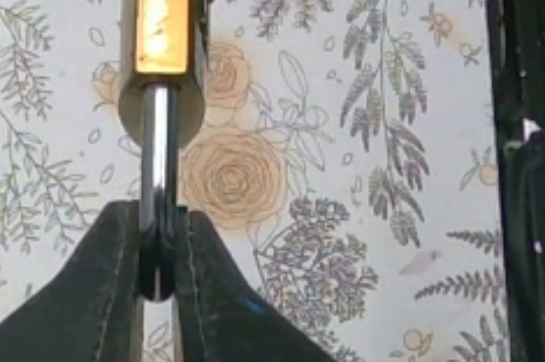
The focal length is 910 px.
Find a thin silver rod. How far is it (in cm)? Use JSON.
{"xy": [163, 103], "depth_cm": 11.9}
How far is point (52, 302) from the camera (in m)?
0.100
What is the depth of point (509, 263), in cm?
35.4
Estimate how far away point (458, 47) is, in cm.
37.2
